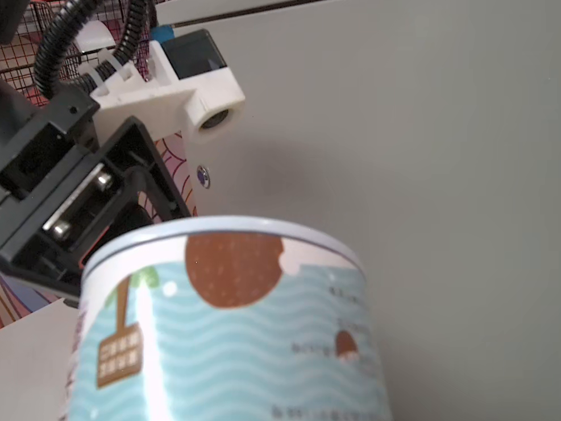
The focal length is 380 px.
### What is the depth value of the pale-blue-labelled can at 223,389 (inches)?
The distance from the camera to the pale-blue-labelled can at 223,389 is 2.4 in.

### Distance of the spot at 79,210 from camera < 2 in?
No

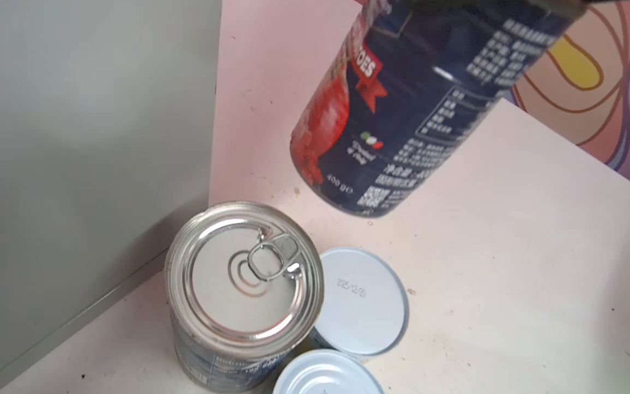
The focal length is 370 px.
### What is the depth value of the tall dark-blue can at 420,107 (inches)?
The distance from the camera to the tall dark-blue can at 420,107 is 6.1 in.

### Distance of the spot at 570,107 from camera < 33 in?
Yes

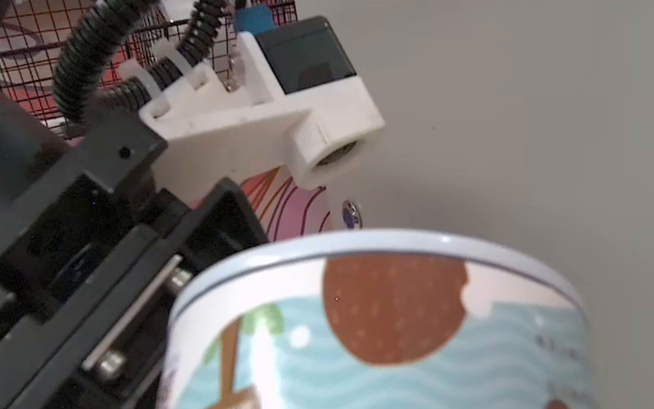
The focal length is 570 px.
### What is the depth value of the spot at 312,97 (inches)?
The distance from the camera to the spot at 312,97 is 7.4 in.

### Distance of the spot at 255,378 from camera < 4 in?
Yes

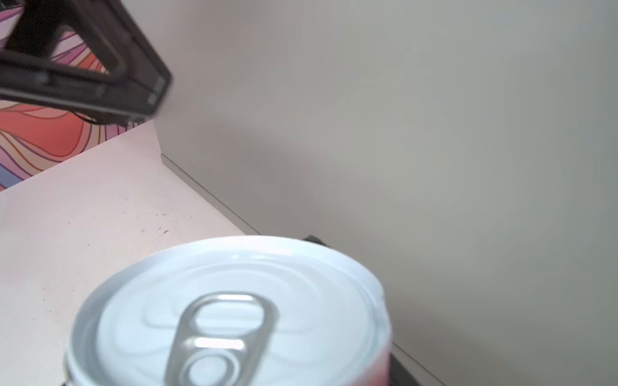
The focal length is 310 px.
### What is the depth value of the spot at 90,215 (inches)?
The distance from the camera to the spot at 90,215 is 16.1 in.

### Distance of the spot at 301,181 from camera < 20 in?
Yes

